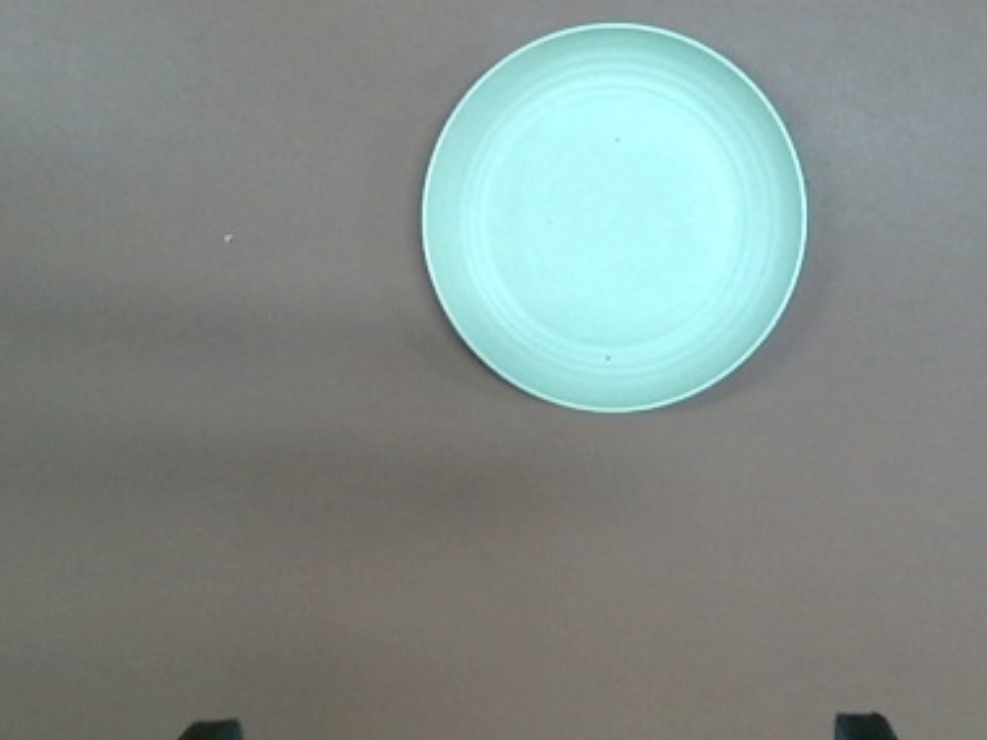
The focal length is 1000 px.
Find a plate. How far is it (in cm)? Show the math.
Location: (614, 194)
Edges: (614, 24), (614, 411)
Size in pixels = 411 − 24 = 387 px
Real size ≈ 22.7 cm
Distance = focal length × real size / size in pixels = 1000 × 22.7 / 387 = 58.7 cm
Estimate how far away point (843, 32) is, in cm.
58.6
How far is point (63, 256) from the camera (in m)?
0.62
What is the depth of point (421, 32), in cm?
59.2
